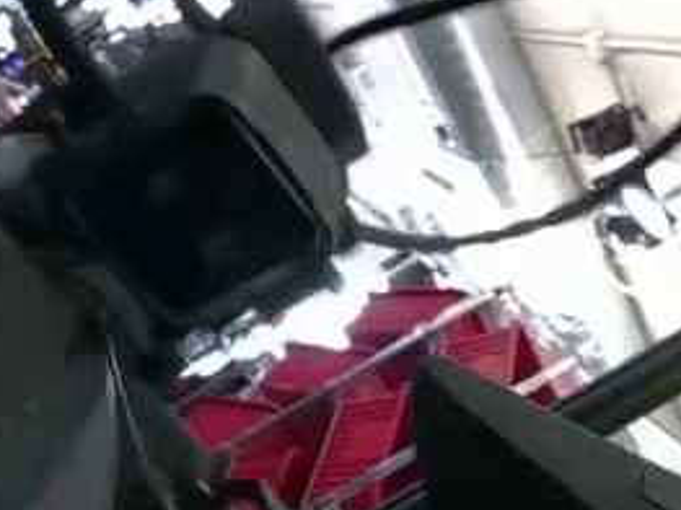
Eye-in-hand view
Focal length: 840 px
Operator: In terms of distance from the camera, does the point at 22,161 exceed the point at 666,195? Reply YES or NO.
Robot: NO
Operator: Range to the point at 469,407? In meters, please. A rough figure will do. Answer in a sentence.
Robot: The camera depth at the point at 469,407 is 0.1 meters.
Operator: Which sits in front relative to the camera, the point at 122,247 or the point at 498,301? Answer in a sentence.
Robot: Between the point at 122,247 and the point at 498,301, the one more in the foreground is the point at 122,247.
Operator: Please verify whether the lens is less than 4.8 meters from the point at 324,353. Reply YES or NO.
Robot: YES
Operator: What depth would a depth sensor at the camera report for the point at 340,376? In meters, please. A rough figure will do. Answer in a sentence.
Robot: The z-distance from the camera to the point at 340,376 is 2.5 meters.
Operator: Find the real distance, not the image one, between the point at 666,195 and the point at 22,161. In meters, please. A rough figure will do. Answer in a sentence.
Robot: The segment joining the point at 666,195 and the point at 22,161 has a length of 3.8 meters.
